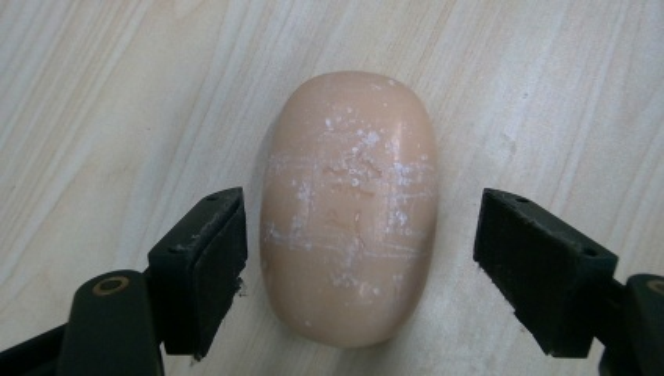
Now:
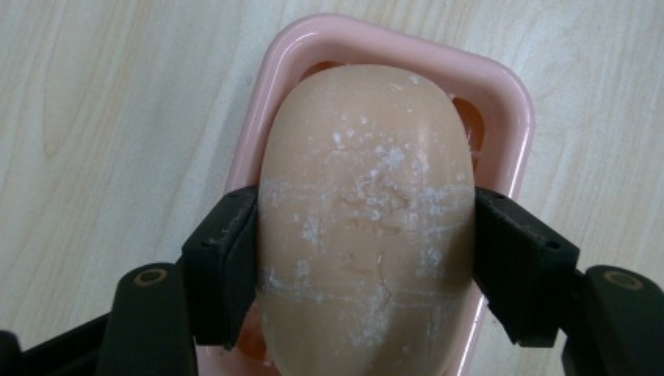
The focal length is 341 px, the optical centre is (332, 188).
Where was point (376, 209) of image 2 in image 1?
moved
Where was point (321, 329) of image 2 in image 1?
moved
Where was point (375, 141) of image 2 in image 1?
moved
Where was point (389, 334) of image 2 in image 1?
moved
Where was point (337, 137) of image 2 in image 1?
moved
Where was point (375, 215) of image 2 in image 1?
moved
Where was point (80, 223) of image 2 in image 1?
out of view
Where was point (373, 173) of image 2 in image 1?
moved
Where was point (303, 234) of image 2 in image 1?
moved
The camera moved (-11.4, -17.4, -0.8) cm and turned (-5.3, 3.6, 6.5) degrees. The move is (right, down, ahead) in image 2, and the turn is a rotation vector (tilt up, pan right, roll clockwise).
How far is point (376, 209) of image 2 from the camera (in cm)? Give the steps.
In image 1: it moved, so can't triangulate
Depth ≈ 7.4 cm
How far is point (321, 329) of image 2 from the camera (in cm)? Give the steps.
In image 1: it moved, so can't triangulate
Depth ≈ 7.5 cm
